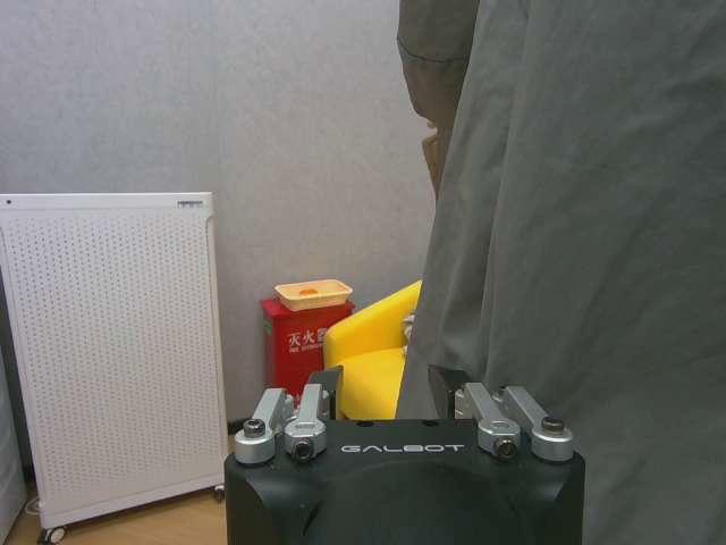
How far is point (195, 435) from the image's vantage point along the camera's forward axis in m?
1.385

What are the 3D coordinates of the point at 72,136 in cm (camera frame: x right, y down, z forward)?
(-99.2, -45.6, 141.4)

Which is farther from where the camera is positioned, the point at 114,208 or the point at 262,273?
the point at 262,273

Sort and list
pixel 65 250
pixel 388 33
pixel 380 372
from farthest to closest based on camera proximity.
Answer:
pixel 388 33 → pixel 380 372 → pixel 65 250

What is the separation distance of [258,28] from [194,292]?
1.078 metres

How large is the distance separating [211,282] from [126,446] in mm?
591

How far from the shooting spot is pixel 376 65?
1873 millimetres

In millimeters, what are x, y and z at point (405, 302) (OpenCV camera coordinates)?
(205, 145, 1736)

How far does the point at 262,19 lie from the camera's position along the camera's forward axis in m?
1.620

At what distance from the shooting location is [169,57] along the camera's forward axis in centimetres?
150.8

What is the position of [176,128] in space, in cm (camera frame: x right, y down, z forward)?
(-68.7, -53.0, 155.8)

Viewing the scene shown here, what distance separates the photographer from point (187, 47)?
60.06 inches

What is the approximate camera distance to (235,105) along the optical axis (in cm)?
163.9

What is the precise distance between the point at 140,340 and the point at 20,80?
94.7 centimetres

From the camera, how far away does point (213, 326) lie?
1359 mm

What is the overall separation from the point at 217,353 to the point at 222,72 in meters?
1.075

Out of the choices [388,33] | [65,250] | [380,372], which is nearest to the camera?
[65,250]

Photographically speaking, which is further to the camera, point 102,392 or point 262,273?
point 262,273

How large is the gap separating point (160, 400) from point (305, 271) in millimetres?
818

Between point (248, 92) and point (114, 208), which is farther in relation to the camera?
point (248, 92)

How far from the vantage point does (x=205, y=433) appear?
1399mm

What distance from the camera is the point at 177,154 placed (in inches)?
62.00

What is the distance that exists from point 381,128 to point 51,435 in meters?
1.719
